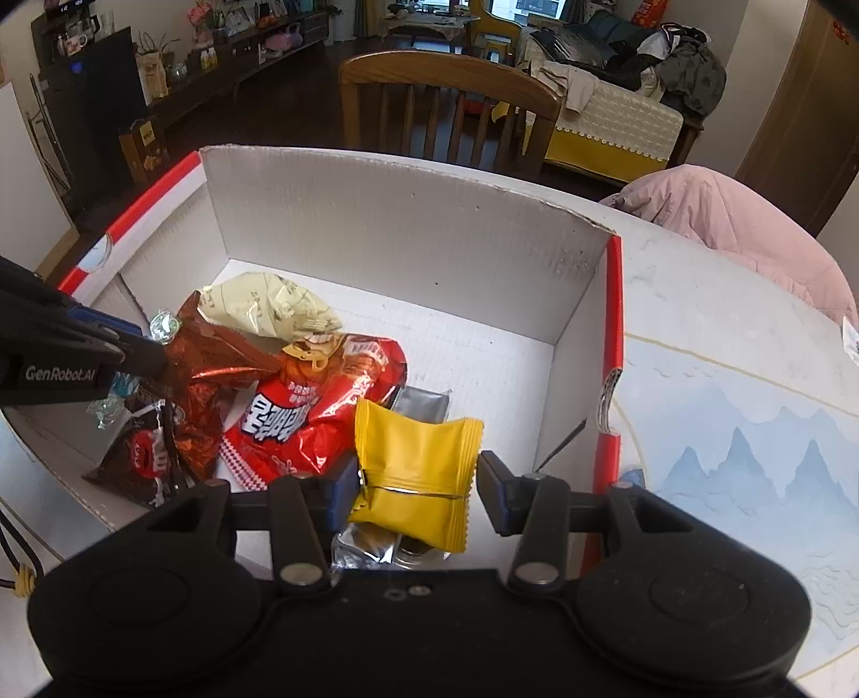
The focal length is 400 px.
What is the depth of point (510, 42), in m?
2.949
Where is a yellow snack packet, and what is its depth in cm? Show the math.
Position in the image: (416, 473)
Opposite edges: (402, 535), (419, 421)
Apparent size = sqrt((419 - 402)^2 + (535 - 421)^2) = 115 px
Actual size ≈ 4.1 cm
Depth = focal length * actual size / apparent size = 400 * 4.1 / 115 = 14.3 cm
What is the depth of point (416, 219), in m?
0.229
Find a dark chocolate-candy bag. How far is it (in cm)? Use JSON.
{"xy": [144, 461], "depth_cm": 16.1}
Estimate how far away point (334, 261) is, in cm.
27.5
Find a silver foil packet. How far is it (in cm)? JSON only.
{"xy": [423, 405], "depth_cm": 21.3}
